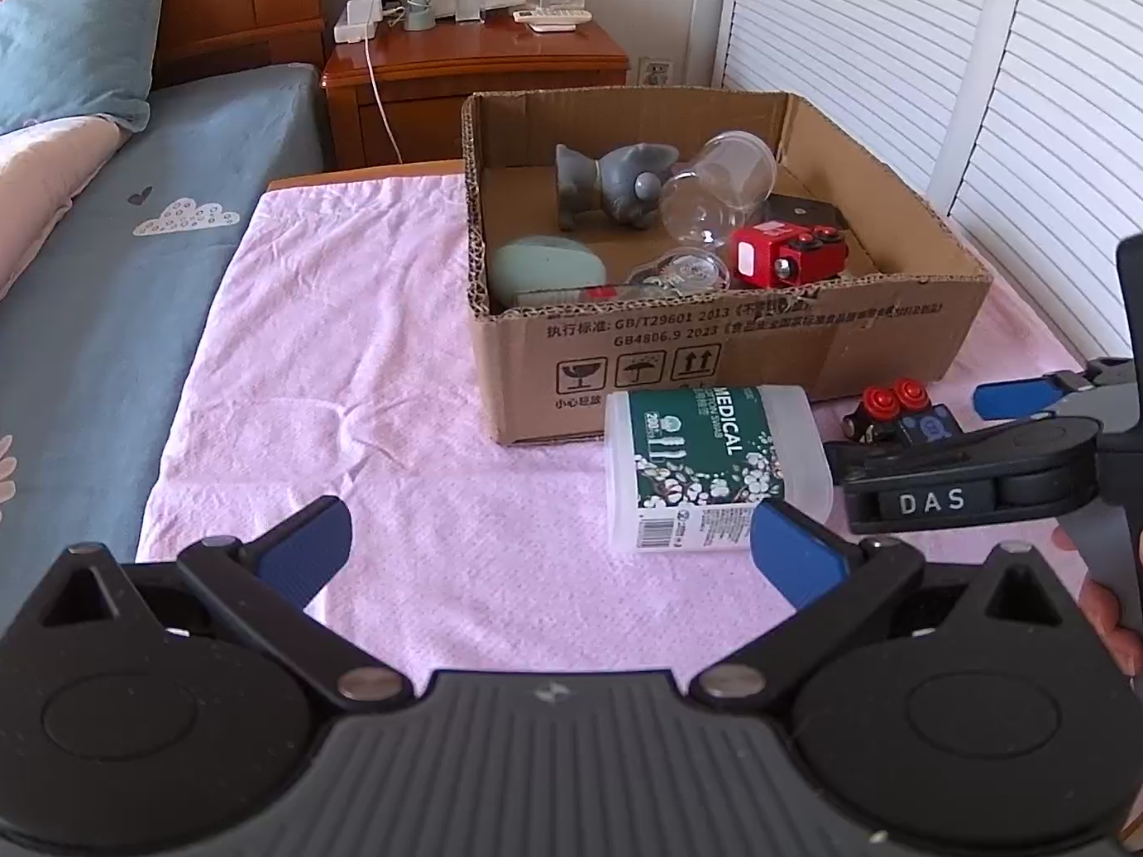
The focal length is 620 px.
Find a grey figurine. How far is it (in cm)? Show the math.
Pixel: (624, 183)
Endpoints: (558, 187), (662, 186)
Size in the image = sqrt((662 - 558)**2 + (187 - 186)**2) = 104 px
Physical size ~ 6.0 cm
Distance = focal length * physical size / size in the image = 620 * 6.0 / 104 = 35.8 cm
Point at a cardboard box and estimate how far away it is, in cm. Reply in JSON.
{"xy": [831, 340], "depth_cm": 25.4}
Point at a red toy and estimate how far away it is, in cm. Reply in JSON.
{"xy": [772, 254], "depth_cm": 30.3}
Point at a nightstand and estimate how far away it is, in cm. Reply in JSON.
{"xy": [427, 74], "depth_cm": 84.2}
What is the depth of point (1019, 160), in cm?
50.8
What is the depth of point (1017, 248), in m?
0.537
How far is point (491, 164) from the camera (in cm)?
43.1
